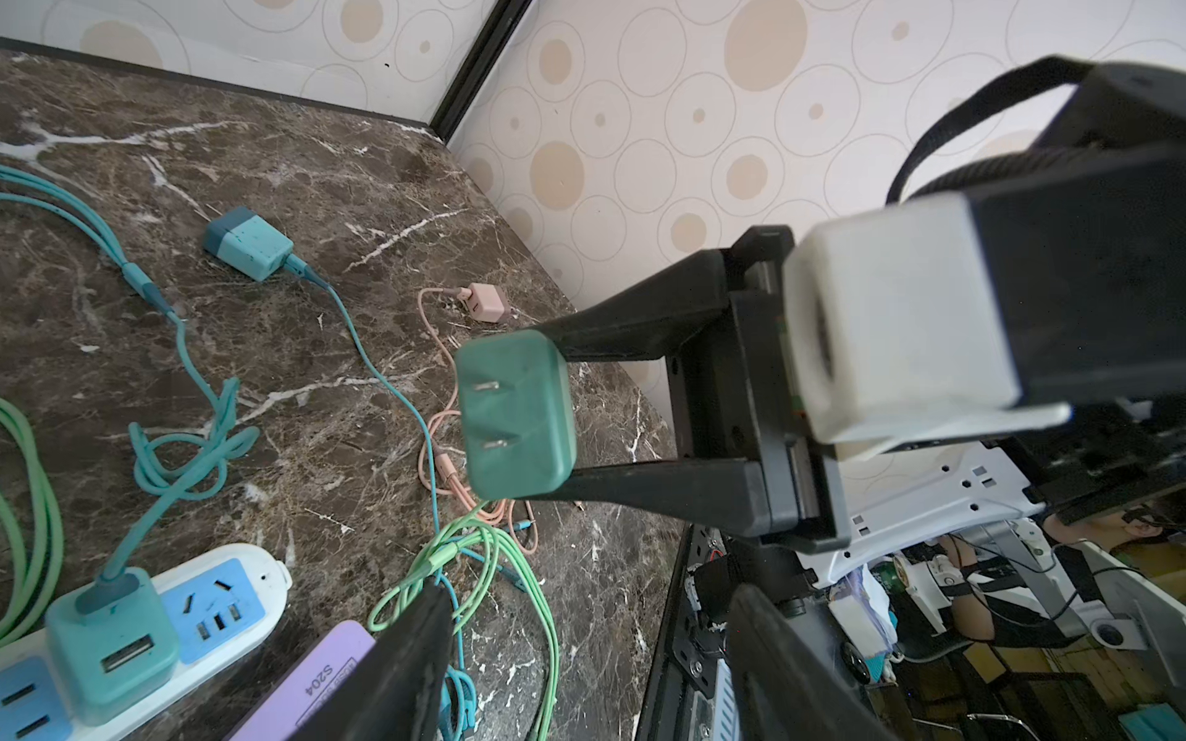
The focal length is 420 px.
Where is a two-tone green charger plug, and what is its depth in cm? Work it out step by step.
Location: (516, 417)
Endpoints: (461, 421), (572, 408)
Span in pixels = √((572 − 461)² + (421 − 408)²) = 112 px
Real span ≈ 2.9 cm
Depth = focal length × real span ÷ span in pixels = 420 × 2.9 ÷ 112 = 10.9 cm
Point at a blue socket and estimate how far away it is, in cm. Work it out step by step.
Location: (215, 609)
Endpoints: (194, 577), (226, 642)
Span in pixels = √((226 − 194)² + (642 − 577)²) = 72 px
Real span ≈ 3.4 cm
Depth = focal length × real span ÷ span in pixels = 420 × 3.4 ÷ 72 = 19.8 cm
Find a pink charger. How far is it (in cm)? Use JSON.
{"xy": [485, 302], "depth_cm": 50.2}
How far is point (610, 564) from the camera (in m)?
0.45
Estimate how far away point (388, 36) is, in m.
0.56
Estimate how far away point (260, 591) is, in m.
0.22
